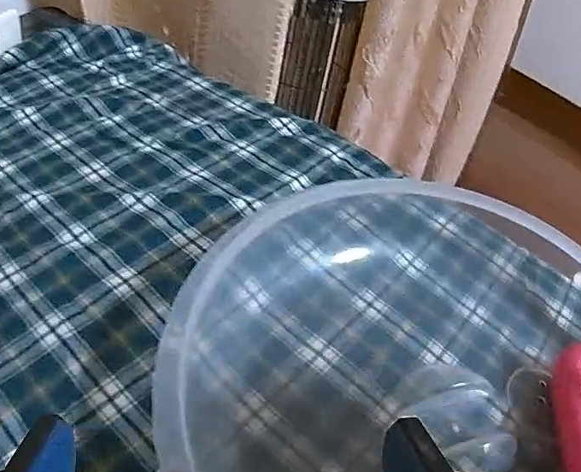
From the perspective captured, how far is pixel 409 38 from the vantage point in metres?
1.007

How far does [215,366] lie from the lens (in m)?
0.196

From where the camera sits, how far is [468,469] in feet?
0.591

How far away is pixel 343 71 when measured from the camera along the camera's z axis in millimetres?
629

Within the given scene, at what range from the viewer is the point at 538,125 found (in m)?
2.246

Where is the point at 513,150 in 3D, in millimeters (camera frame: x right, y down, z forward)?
(910, -354, 1986)

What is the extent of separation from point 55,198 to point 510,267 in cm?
24.0

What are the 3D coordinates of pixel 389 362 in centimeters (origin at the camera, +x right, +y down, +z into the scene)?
(4.2, 5.1, 21.2)

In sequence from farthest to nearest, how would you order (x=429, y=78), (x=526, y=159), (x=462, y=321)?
(x=526, y=159) → (x=429, y=78) → (x=462, y=321)

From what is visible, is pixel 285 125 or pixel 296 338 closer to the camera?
pixel 296 338

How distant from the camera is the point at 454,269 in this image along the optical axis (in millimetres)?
260

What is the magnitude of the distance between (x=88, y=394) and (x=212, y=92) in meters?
0.236

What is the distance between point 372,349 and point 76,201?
159 millimetres

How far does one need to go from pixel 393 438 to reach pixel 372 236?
161 mm

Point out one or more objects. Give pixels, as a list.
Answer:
- clear plastic bowl (393, 203)

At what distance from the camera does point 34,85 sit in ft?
1.093

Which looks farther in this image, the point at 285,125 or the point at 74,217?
the point at 285,125

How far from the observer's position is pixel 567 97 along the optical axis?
219.7cm
